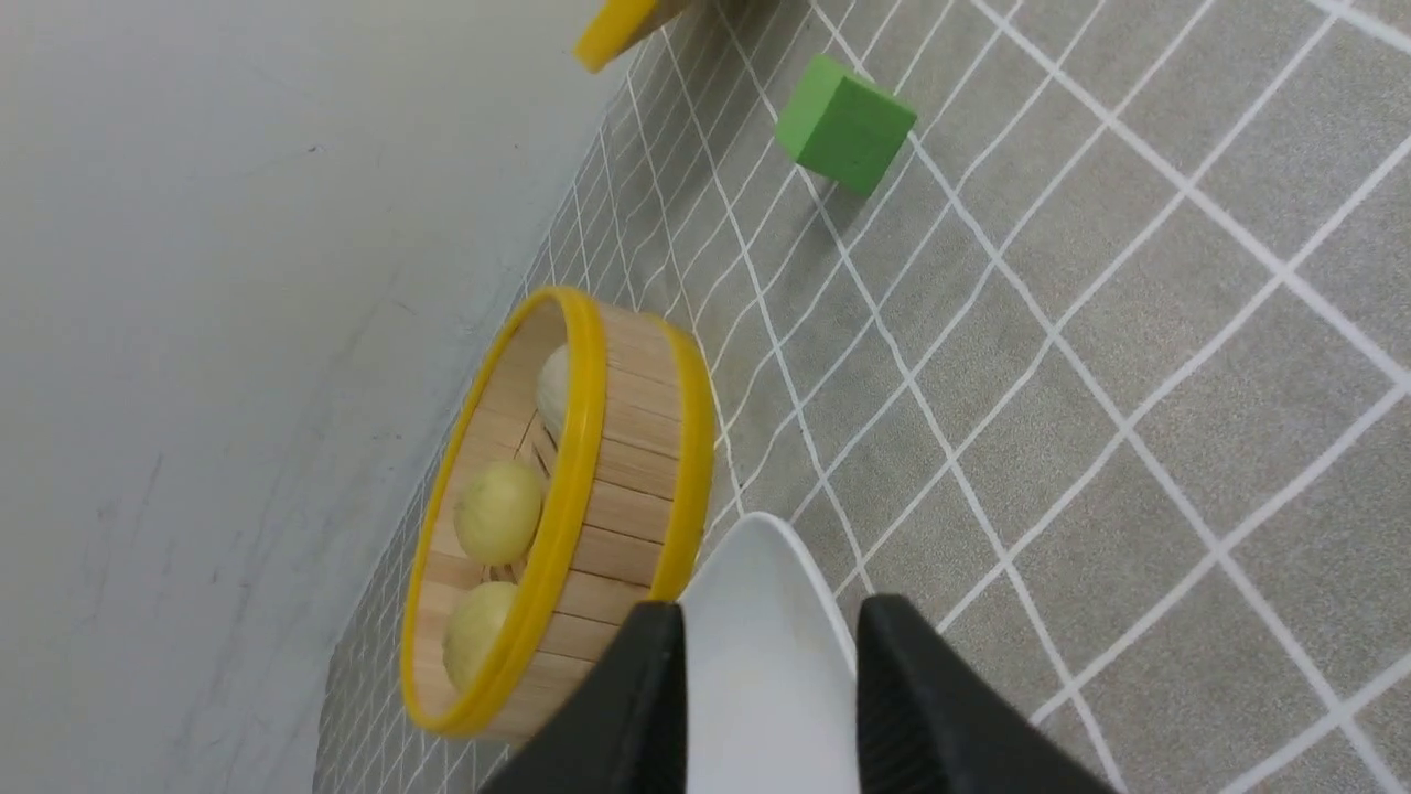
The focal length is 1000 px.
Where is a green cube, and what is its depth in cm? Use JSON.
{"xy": [844, 122], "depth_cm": 37.6}
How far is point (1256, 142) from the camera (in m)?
0.241
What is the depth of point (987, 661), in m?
0.267
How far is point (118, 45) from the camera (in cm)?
72.9
